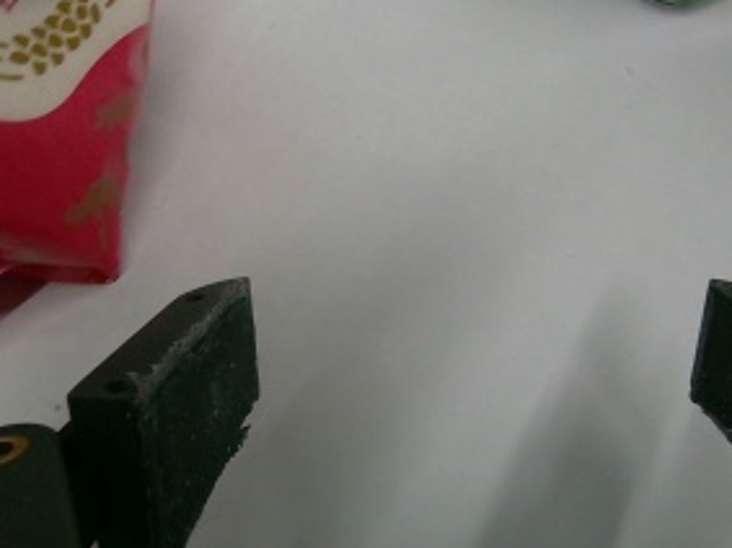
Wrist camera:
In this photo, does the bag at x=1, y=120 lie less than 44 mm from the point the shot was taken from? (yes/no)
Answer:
no
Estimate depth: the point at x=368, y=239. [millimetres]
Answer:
It's roughly 139 mm from the lens.
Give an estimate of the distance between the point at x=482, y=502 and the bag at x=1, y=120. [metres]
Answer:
~0.104 m
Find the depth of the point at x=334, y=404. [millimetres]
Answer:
The depth is 118 mm.
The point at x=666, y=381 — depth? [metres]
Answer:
Depth: 0.120 m.
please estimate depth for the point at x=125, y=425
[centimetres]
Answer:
Depth: 6.4 cm.
